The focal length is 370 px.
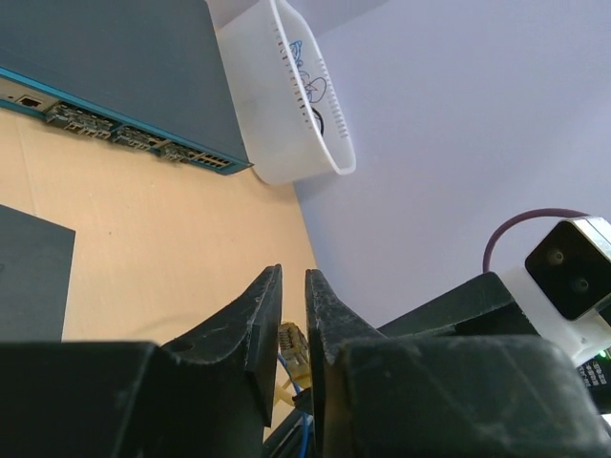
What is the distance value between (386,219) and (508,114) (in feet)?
1.032

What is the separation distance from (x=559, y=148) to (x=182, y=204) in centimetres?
67.8

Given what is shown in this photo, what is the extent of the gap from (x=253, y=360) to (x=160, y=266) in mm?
347

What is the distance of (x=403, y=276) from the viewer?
0.810m

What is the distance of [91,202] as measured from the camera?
0.337m

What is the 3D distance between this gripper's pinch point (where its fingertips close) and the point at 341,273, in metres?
0.715

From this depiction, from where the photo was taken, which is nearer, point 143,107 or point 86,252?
point 86,252

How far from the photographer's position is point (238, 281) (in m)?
0.524

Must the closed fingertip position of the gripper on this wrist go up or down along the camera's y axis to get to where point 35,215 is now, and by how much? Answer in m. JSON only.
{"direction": "up", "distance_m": 0.031}

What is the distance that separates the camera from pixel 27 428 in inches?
1.16

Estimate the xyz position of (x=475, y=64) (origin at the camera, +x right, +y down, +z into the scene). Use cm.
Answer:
(33.6, -34.1, 74.1)

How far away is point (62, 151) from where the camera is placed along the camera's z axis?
324 millimetres

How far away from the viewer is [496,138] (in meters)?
0.732

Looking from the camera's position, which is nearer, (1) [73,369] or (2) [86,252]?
(1) [73,369]

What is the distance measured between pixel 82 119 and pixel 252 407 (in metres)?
0.343

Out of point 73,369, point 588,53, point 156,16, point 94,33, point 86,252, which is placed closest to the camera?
point 73,369

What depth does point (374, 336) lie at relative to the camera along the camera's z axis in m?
0.080

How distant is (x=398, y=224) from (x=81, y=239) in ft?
2.062

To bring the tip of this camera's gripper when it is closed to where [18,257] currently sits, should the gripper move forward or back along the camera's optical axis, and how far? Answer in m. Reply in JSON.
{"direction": "forward", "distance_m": 0.095}

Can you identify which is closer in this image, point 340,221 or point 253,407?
point 253,407

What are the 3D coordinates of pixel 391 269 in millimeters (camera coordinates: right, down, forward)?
(183, 77, 818)

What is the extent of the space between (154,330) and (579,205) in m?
0.741

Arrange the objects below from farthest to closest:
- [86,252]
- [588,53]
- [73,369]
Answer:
[588,53], [86,252], [73,369]

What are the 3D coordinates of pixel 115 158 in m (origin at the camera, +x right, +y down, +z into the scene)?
(-0.197, -0.077, 0.379)

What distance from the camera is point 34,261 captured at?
254 millimetres

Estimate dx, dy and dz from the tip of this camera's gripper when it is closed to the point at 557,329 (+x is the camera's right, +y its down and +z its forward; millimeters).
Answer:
(133, 32, 39)

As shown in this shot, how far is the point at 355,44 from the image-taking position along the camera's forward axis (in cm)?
82.6
